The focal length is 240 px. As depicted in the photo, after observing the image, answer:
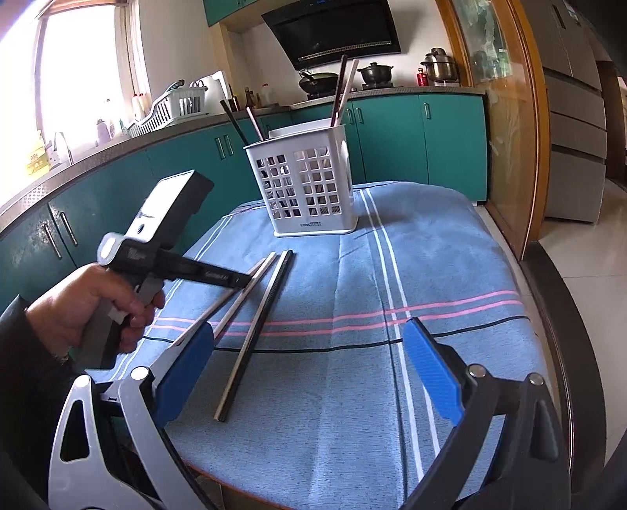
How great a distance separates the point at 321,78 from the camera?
4.332 feet

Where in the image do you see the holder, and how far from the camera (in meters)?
[310, 184], 0.330 meters

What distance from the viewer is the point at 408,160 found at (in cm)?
133.7

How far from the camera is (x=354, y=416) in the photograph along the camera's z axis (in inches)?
5.41

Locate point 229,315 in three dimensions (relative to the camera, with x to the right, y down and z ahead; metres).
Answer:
(-0.091, 0.068, 0.256)

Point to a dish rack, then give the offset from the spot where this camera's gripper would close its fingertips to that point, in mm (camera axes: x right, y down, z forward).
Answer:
[173, 106], offset (-543, -621, 577)

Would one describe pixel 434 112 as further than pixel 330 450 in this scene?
Yes

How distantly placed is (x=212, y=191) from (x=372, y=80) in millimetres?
1295

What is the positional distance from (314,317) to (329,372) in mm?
66

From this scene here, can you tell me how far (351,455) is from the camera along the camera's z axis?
0.11 m

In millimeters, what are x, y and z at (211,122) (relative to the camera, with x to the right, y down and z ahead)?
(-395, -529, 808)

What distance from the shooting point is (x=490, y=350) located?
0.14m

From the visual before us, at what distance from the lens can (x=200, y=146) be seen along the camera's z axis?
0.79 m

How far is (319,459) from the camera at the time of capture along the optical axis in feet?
0.38

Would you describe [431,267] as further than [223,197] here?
No

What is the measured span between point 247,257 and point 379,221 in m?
0.21

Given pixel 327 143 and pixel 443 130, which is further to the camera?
pixel 443 130

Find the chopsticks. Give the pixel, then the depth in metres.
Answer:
[255, 330], 0.228 metres

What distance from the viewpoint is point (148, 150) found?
1.915 feet

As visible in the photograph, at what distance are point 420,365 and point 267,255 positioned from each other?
0.29 meters
